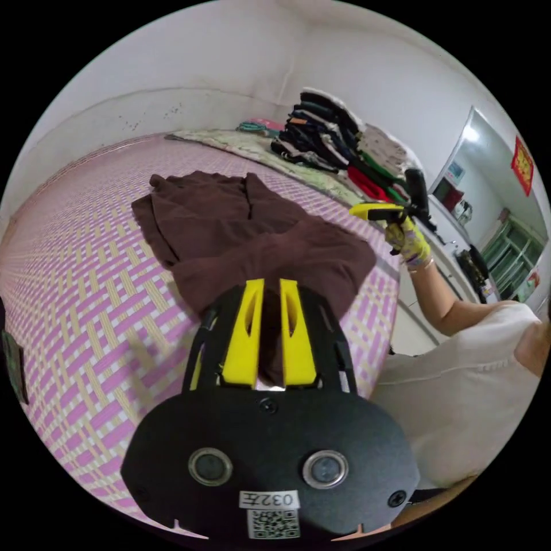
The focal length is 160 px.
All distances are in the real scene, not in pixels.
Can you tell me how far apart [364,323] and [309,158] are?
866mm

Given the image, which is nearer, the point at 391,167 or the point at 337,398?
the point at 337,398

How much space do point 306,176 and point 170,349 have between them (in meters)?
0.827

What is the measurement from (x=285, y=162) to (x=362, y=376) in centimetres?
93.7

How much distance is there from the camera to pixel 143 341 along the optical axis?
5.77 inches

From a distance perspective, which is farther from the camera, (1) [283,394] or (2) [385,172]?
(2) [385,172]

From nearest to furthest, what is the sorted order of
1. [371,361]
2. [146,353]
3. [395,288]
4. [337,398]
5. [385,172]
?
1. [337,398]
2. [146,353]
3. [371,361]
4. [395,288]
5. [385,172]

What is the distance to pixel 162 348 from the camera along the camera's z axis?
0.151 metres

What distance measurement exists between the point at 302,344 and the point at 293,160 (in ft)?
3.093

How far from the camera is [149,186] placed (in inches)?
14.34

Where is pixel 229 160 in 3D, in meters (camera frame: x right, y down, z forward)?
(-0.247, -0.615, 0.669)

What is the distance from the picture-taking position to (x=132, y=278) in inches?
7.41

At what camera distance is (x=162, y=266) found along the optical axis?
0.216 metres

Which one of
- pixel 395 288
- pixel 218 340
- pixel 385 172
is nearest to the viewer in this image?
pixel 218 340

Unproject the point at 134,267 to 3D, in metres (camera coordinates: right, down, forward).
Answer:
(-0.233, -0.022, 0.198)

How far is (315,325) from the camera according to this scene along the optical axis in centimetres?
8.5

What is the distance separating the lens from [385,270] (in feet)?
1.295

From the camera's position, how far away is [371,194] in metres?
0.597

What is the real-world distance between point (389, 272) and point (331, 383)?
0.451 m

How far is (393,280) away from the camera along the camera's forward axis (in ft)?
1.235

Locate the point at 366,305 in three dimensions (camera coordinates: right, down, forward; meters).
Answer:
(0.174, 0.047, 0.290)

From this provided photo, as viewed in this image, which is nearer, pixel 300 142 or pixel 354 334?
pixel 354 334

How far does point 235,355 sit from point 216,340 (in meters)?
0.013
